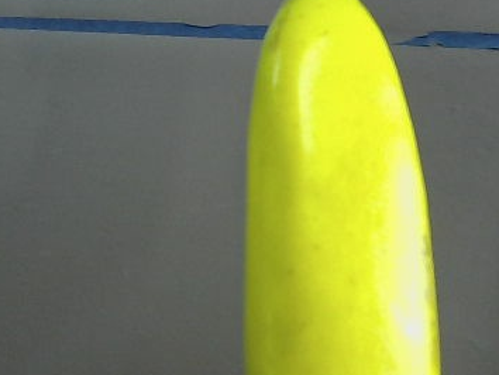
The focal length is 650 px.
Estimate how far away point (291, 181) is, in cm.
12.4
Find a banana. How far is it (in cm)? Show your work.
Location: (340, 285)
Opposite edges: (247, 229), (427, 224)
Span in the image = √((427 - 247)² + (229 - 224)²) = 180 px
Real span ≈ 3.5 cm
Distance from the camera = focal length · real span / span in the image = 650 · 3.5 / 180 = 12.6 cm
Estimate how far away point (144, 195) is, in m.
0.451
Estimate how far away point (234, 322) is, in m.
0.396
